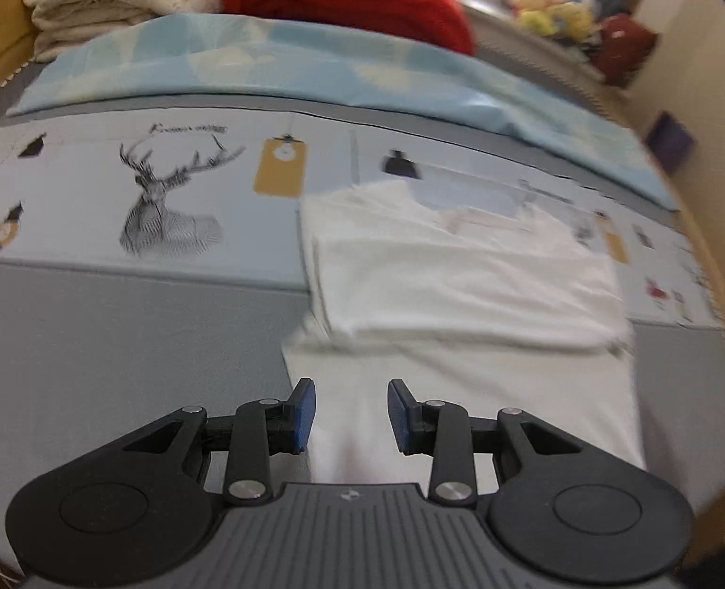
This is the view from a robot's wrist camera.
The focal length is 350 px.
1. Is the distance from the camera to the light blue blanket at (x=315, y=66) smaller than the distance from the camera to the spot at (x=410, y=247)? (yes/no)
no
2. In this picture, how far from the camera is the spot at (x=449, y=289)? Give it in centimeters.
around 36.7 centimetres
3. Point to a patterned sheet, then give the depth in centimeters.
(x=79, y=185), 34.0 centimetres
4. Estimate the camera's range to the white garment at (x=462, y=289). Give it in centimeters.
around 36.9 centimetres
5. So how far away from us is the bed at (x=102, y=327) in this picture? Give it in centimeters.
around 27.0 centimetres
